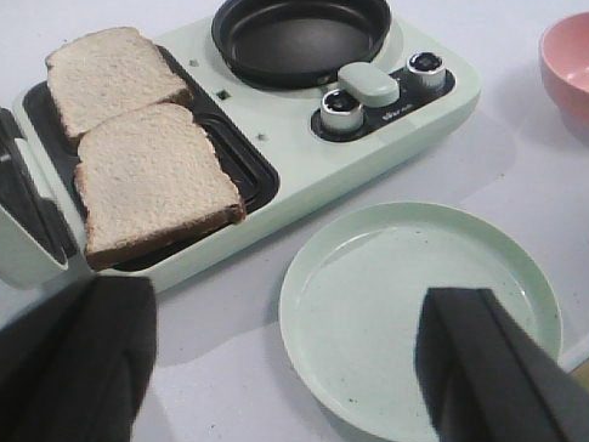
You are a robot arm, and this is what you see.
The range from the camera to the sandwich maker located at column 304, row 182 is 44 centimetres.
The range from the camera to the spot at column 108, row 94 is 51 centimetres.
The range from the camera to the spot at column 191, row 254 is 41 centimetres.
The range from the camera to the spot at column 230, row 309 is 44 centimetres.
